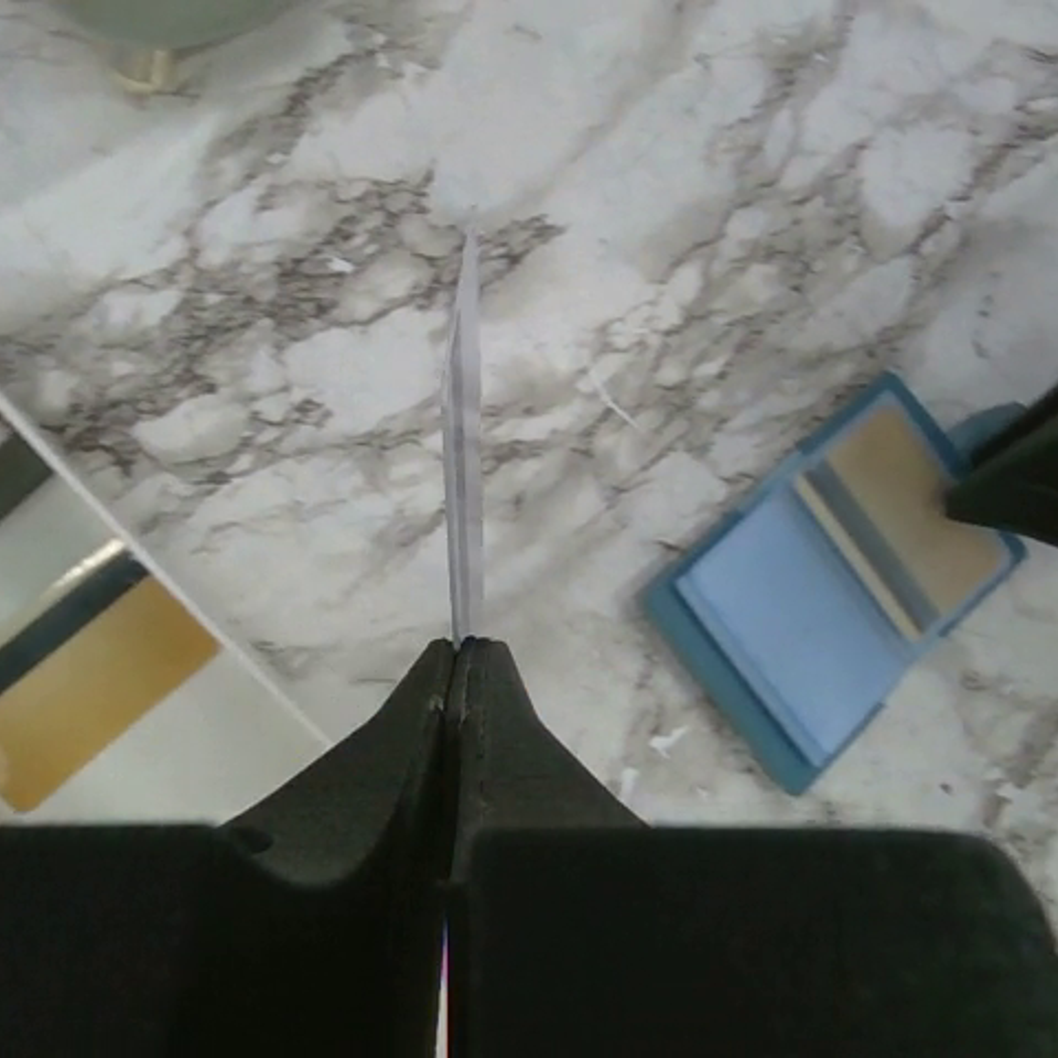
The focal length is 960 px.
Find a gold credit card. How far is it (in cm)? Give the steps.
Location: (40, 699)
Opposite edges: (23, 623), (118, 735)
Size in the image = √((118 - 23)² + (735 - 623)²) = 147 px
Real size ≈ 5.0 cm
Depth = focal length · real size / size in the image = 960 · 5.0 / 147 = 32.7 cm
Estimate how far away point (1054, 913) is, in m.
0.41
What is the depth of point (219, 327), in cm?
35.1
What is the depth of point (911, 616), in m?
0.40
